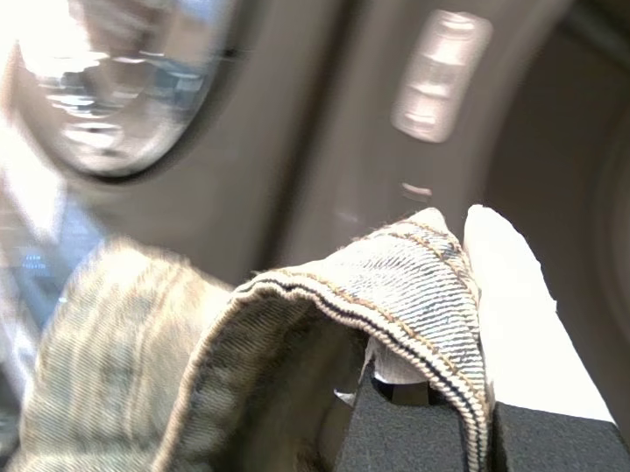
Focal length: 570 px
In the real scene, point (287,24) and point (238,275) are separated by 226 millimetres, point to point.
When point (538,1) and point (303,57) are compared by camera distance, the farther is point (303,57).
The segment joining point (289,155) and point (236,271) has a length of 126 millimetres.
The camera depth at point (238,275) is 544 millimetres.
distance from point (303,57) to point (399,207) is roughly 179 millimetres
Of point (399,207) and point (289,155), nearest the camera position is point (399,207).
